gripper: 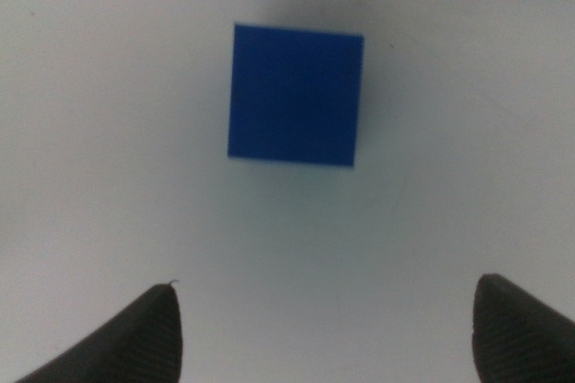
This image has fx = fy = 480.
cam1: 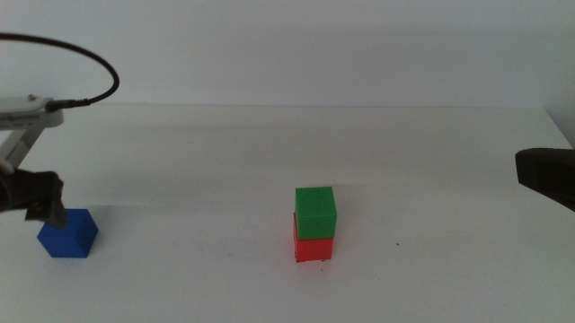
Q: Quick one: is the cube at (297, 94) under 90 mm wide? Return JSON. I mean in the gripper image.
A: {"result": true}
